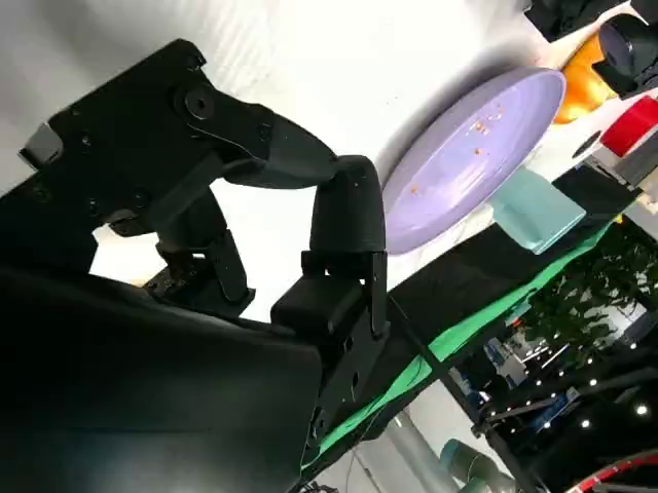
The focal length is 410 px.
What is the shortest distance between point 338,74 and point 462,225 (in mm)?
415

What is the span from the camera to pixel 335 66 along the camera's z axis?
0.622 ft

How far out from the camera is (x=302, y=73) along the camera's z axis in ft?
0.59

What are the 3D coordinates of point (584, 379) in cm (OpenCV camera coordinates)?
(320.6, 162.7, 501.4)

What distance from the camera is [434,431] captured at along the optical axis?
1599mm

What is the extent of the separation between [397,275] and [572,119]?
0.29 m

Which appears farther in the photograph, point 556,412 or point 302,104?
point 556,412

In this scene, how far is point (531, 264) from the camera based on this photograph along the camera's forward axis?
993 millimetres

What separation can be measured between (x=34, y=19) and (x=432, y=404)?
1.73m

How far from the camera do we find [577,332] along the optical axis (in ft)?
12.56

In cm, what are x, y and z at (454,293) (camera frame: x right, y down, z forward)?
(29.7, 10.1, 95.4)

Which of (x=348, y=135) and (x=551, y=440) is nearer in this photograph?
(x=348, y=135)

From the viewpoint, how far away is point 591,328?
3872mm

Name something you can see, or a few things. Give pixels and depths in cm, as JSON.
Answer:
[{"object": "plate", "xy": [473, 154], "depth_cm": 37.2}]

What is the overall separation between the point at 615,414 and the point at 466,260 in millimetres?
5458

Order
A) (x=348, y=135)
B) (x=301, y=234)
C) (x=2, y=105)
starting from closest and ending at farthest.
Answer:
(x=2, y=105) < (x=348, y=135) < (x=301, y=234)

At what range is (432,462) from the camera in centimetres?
154.1

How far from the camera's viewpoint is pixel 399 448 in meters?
1.60
